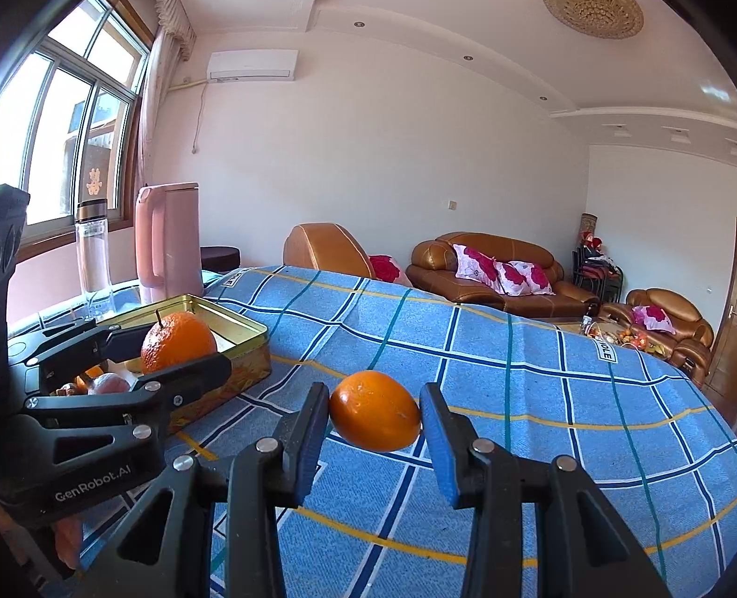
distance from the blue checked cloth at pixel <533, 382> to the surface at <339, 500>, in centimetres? around 24.8 centimetres
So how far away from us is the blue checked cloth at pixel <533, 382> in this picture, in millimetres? around 282 millimetres
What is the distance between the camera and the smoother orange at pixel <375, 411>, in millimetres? around 107 millimetres
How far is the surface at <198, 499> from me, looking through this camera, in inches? around 2.1 inches
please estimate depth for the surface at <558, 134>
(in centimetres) around 284.3 centimetres
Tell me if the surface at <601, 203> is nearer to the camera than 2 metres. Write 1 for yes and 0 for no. 0
